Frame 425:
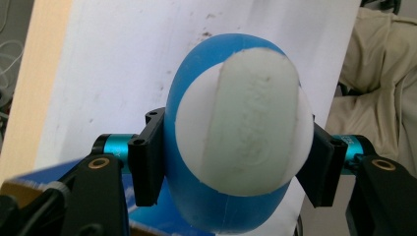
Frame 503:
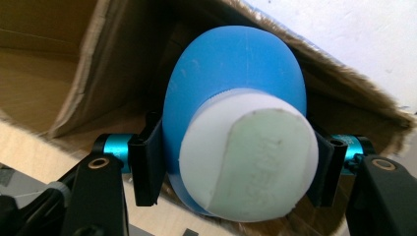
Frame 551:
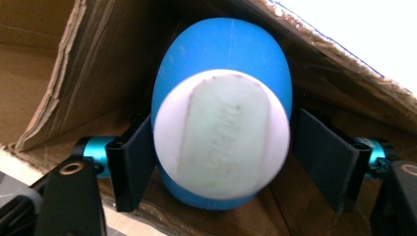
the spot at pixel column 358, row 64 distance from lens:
7 cm
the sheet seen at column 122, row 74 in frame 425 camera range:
39 cm
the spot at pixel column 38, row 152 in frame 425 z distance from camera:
41 cm
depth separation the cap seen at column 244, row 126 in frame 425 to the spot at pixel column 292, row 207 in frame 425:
31 cm
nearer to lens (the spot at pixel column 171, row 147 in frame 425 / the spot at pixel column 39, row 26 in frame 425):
The spot at pixel column 171, row 147 in frame 425
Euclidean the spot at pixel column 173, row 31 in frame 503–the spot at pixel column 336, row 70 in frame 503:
19 cm
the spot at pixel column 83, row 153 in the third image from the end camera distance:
40 cm
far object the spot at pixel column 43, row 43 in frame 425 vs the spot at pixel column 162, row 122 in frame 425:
The spot at pixel column 43, row 43 in frame 425
